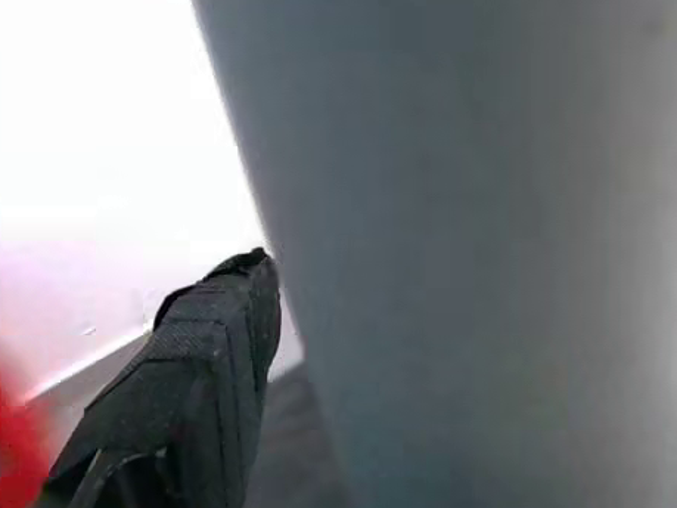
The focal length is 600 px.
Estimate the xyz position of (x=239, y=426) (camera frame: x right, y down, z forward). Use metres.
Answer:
(-0.013, 0.022, 0.080)

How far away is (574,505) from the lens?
2.49 inches

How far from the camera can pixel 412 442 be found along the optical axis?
2.57 inches

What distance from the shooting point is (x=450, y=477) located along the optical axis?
66 mm

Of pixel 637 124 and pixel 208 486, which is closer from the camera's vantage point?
pixel 637 124

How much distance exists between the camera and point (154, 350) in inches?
2.89

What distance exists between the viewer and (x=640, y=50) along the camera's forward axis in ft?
0.143

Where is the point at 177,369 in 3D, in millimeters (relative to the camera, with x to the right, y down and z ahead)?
(-18, 13, 70)

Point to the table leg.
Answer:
(497, 203)

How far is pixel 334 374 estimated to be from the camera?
65mm

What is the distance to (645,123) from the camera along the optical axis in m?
0.046

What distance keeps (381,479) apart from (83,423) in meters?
0.033

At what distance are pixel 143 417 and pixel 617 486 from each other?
5.0 centimetres

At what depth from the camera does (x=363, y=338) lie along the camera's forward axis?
2.44 inches
